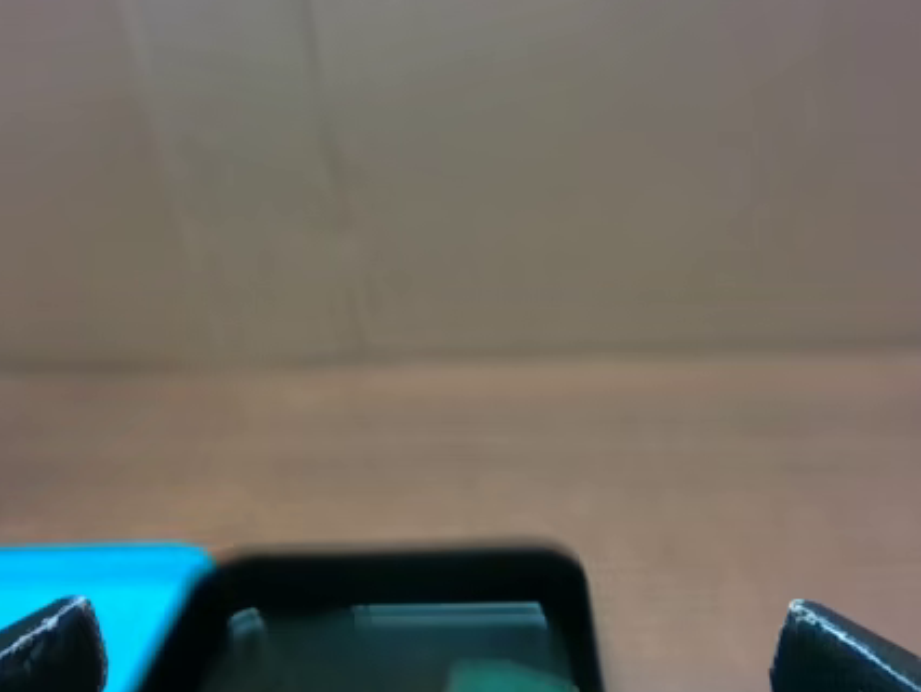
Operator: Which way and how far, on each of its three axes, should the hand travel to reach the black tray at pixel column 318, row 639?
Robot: 58 millimetres to the left, 187 millimetres down and 188 millimetres forward, relative to the hand.
